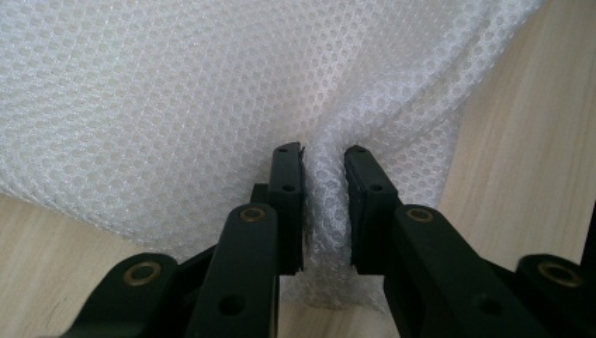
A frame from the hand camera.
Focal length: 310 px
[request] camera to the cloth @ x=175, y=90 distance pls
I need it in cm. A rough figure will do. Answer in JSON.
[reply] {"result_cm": 12}
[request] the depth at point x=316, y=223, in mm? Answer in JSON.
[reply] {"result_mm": 87}
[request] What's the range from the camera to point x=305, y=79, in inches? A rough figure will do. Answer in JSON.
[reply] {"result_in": 4}
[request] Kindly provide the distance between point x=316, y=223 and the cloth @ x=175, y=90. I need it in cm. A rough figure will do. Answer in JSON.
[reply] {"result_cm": 8}
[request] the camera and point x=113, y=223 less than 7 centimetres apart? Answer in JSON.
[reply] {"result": false}
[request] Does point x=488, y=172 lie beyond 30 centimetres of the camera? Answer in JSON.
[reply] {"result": false}
